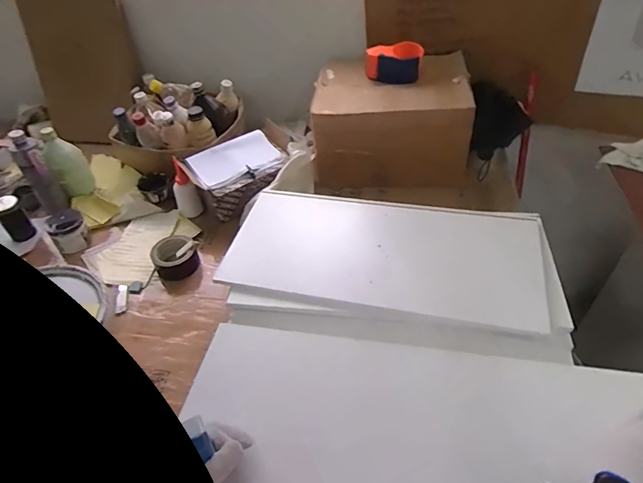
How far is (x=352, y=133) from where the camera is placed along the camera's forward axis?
1026 mm

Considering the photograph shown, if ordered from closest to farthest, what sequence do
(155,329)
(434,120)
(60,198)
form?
1. (155,329)
2. (434,120)
3. (60,198)

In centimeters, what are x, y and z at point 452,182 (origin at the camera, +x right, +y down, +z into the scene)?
(32.2, -14.5, 107.3)

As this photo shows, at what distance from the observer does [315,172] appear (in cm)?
110.1

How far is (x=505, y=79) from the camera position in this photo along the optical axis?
1.16 m

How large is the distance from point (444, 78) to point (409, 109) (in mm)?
140

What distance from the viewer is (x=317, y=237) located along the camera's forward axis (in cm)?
89.4

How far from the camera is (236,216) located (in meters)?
1.06

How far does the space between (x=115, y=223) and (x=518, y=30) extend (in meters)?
1.11

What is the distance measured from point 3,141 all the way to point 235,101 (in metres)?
0.71

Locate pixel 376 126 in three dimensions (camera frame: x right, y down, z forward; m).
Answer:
(0.129, -0.268, 1.014)

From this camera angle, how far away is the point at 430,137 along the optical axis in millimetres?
1023

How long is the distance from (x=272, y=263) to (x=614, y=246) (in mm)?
1087

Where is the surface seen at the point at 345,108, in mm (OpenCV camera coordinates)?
(55, -310, 1015)

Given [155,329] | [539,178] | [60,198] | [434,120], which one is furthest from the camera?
[539,178]

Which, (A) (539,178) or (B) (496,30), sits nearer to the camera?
(B) (496,30)

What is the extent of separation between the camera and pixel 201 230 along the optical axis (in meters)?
1.06

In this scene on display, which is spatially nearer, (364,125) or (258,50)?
(364,125)

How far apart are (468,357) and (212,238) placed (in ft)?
2.11

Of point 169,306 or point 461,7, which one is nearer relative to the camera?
point 169,306

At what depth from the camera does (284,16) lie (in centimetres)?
108.1

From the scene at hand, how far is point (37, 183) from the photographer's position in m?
1.08

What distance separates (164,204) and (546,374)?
918 mm
